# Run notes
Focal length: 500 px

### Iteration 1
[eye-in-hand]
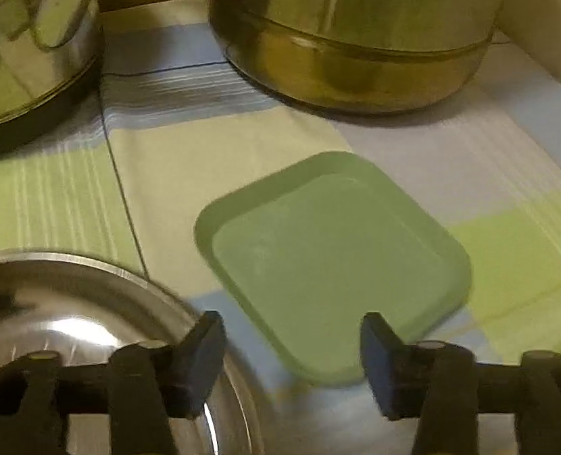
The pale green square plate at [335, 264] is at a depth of 30.0 cm.
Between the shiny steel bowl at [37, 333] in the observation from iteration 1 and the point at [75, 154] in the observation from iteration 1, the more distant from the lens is the point at [75, 154] in the observation from iteration 1.

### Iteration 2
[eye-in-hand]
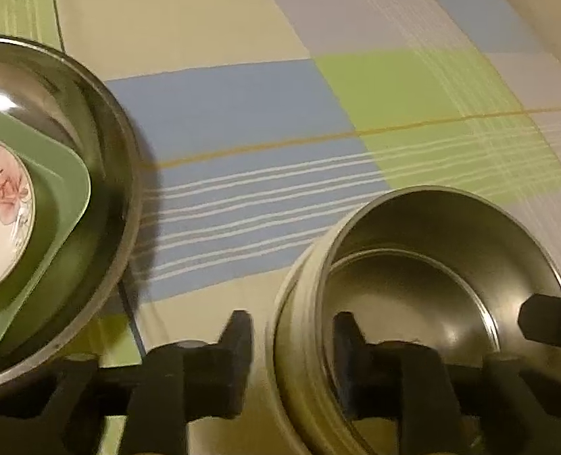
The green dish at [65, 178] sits 25.5 cm from the camera.

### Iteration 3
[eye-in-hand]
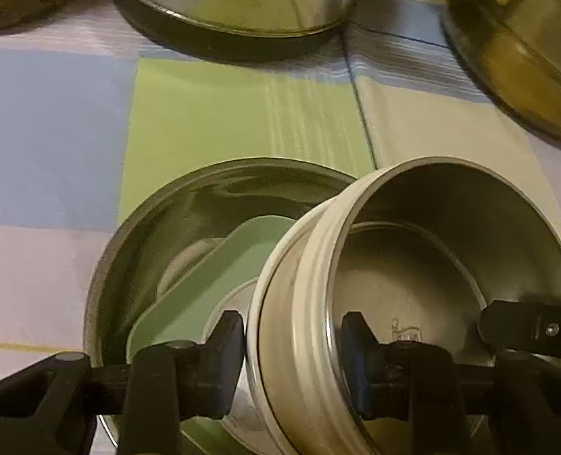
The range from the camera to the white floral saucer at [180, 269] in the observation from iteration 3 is 26.5 cm.
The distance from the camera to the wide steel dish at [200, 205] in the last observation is 27.4 cm.
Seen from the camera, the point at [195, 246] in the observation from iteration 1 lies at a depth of 30.5 cm.
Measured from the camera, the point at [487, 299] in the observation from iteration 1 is 30.0 cm away.
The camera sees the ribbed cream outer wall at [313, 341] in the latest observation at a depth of 12.2 cm.
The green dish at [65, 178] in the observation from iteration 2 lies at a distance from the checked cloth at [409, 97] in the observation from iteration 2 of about 25.0 cm.
